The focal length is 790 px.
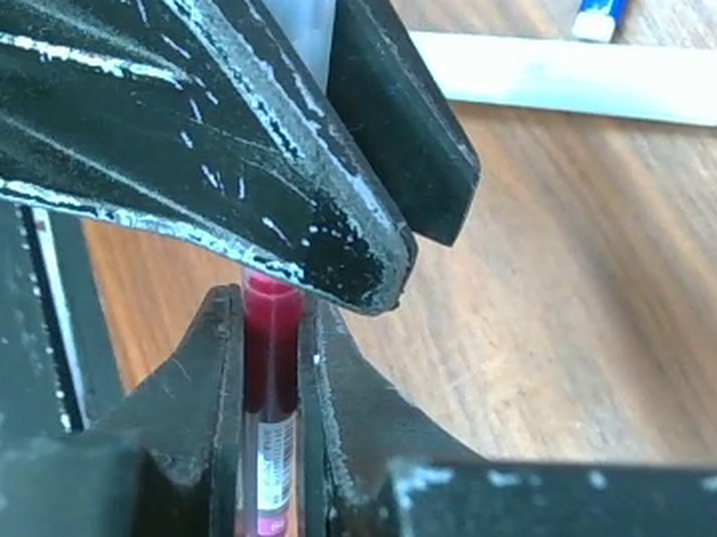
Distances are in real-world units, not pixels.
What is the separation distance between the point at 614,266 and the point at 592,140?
4.4 cm

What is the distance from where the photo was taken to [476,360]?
292 mm

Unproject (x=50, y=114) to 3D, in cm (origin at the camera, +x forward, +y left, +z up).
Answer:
(10.4, 4.2, 2.1)

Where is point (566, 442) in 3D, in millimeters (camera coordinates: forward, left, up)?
(277, -69, -58)

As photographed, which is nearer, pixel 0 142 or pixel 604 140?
pixel 0 142

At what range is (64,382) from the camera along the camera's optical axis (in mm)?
379

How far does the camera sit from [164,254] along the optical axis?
358mm

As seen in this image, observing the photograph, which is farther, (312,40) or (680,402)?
(680,402)

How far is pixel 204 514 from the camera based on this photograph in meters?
0.047

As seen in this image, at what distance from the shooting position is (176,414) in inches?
3.37

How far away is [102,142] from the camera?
10.2 cm

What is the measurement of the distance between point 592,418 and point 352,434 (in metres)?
0.210

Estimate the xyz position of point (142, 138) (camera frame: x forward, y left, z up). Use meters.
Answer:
(0.098, 0.028, 0.017)

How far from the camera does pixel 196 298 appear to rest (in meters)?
0.347

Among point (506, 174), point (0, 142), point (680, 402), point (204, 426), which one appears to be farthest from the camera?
point (506, 174)

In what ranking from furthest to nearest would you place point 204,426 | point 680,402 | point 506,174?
point 506,174, point 680,402, point 204,426

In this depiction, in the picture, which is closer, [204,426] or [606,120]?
[204,426]

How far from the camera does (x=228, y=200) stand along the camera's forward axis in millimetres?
98

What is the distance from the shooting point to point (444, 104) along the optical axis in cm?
10.4

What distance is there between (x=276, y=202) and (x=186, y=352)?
1.04 inches

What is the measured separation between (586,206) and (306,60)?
0.661ft
